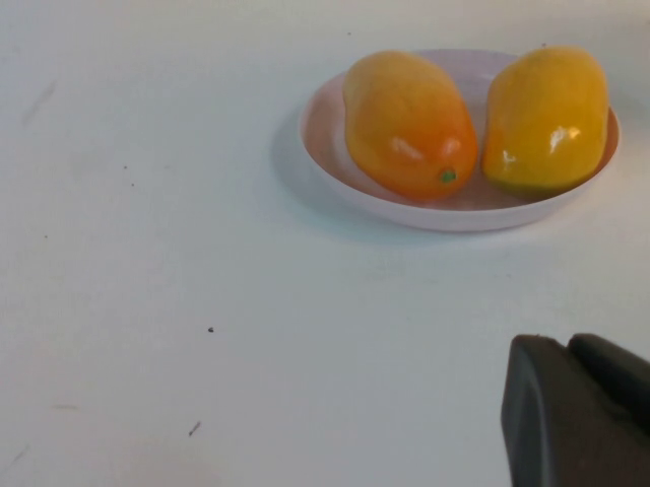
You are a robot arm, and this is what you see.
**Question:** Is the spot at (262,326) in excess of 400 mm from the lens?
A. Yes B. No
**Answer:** B

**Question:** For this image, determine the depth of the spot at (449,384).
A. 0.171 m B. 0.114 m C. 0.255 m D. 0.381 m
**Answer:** C

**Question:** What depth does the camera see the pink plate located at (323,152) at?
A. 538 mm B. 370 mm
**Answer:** B

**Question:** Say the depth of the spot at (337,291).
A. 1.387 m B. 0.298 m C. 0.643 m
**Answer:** B

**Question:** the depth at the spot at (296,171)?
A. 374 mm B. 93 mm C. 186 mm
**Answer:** A

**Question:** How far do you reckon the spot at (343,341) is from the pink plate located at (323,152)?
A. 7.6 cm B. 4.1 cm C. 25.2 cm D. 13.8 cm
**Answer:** D

